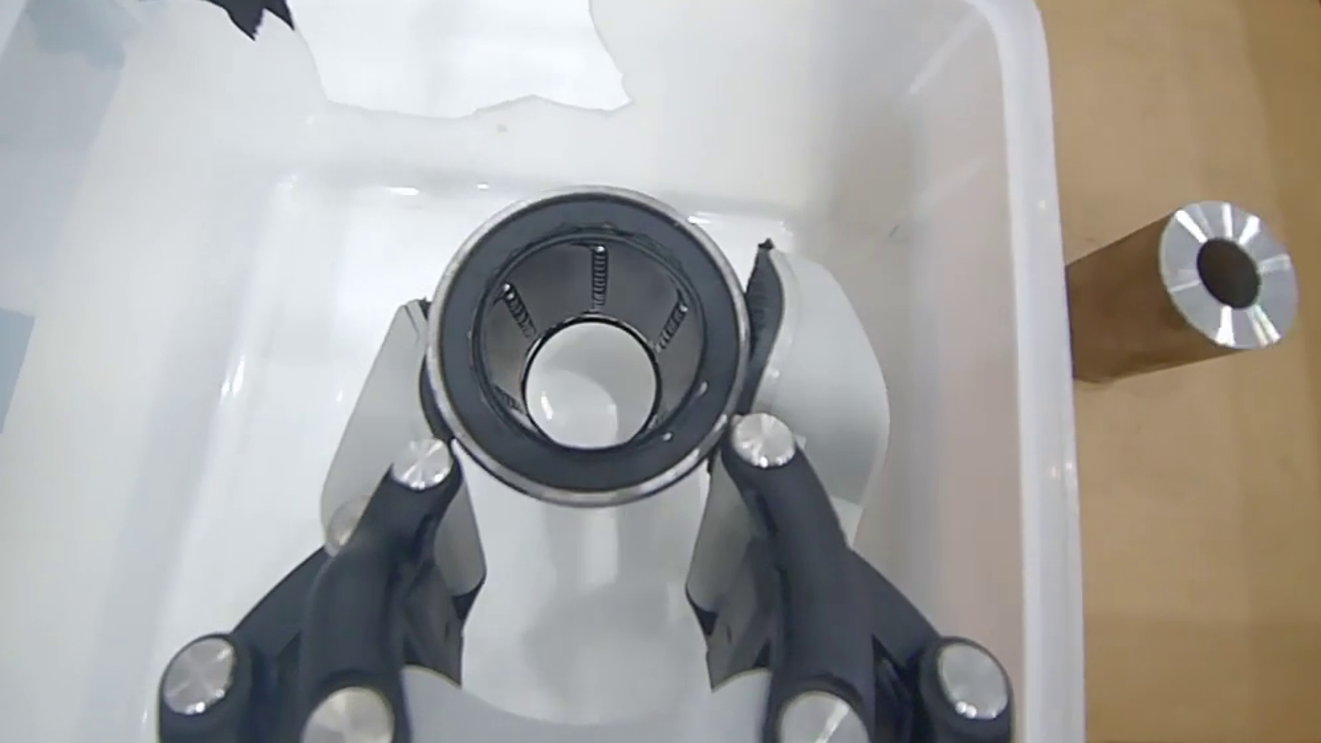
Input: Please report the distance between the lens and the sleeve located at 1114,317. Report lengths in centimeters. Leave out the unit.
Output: 16.0
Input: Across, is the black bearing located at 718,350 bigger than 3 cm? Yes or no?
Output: yes
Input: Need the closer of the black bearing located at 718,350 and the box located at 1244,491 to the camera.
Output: black bearing
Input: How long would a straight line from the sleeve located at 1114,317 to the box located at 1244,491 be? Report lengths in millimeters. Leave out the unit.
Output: 82
